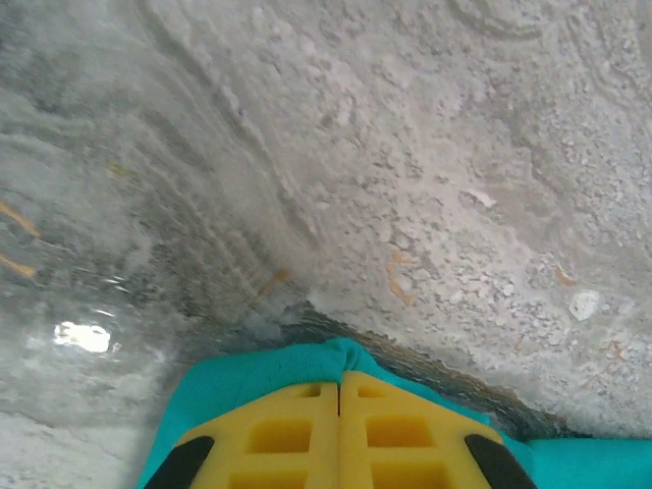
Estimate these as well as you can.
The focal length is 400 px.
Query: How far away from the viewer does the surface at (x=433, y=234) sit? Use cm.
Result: 10.0 centimeters, roughly.
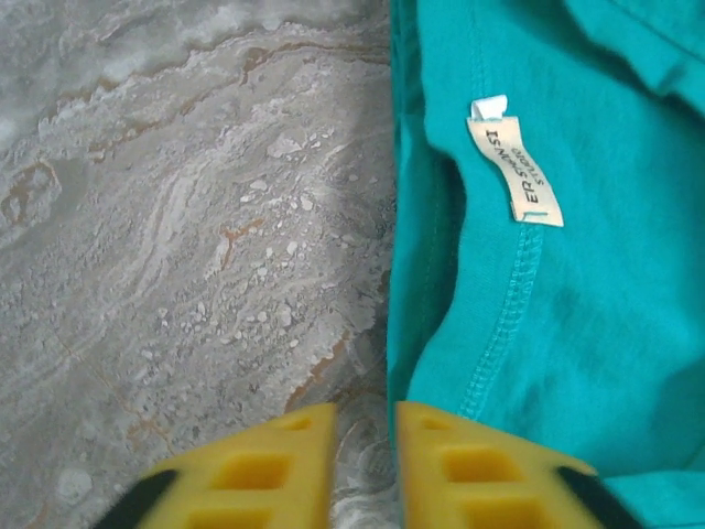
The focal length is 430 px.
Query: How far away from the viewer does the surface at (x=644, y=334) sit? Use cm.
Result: 12.0 centimeters, roughly.
